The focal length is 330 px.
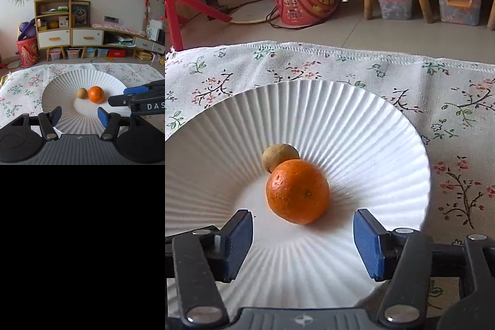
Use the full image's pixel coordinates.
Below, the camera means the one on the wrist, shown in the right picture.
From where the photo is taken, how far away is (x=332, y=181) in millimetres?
242

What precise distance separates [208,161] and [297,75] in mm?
149

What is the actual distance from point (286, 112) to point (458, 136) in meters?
0.146

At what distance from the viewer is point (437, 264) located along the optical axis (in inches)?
3.55

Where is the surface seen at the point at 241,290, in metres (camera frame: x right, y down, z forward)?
(-0.050, 0.074, 0.180)

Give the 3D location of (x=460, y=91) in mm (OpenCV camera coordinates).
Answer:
(127, -68, 299)

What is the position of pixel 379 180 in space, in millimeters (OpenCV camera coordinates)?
(32, 11, 217)

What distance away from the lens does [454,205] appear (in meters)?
0.224

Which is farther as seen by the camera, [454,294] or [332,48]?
[332,48]

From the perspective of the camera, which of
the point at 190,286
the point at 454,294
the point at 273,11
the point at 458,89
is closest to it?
the point at 190,286

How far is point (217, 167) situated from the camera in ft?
0.849

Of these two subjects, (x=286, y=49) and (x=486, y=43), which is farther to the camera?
(x=486, y=43)

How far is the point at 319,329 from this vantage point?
5.5 cm

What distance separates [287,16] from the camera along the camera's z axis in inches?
46.56

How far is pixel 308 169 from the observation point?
0.684 ft

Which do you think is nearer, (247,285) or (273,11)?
(247,285)

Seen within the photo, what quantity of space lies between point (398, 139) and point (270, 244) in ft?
0.367

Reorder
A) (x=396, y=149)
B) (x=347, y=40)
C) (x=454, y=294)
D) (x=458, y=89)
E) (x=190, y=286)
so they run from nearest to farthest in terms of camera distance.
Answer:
(x=190, y=286), (x=454, y=294), (x=396, y=149), (x=458, y=89), (x=347, y=40)

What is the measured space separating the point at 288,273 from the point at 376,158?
0.097 m

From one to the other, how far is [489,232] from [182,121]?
310 mm

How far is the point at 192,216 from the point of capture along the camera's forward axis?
0.749 ft

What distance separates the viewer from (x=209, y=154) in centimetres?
26.2

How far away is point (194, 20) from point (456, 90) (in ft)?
4.979
